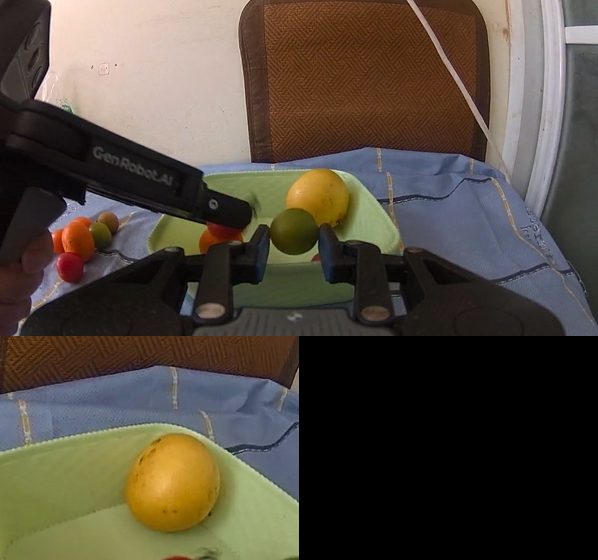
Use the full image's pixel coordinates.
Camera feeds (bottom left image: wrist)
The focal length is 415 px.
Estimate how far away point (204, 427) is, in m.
0.364
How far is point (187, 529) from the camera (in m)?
0.275
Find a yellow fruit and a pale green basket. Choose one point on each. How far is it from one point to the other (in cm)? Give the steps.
Yellow fruit: at (172, 480), depth ≈ 23.4 cm
Pale green basket: at (90, 442), depth ≈ 24.7 cm
Gap across the image ≈ 5.6 cm
Depth gap = 24.7 - 23.4 = 1.3 cm
Total distance = √(gap across the image² + depth gap²) = √(5.6² + 1.3²) = 5.7 cm
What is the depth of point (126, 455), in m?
0.269
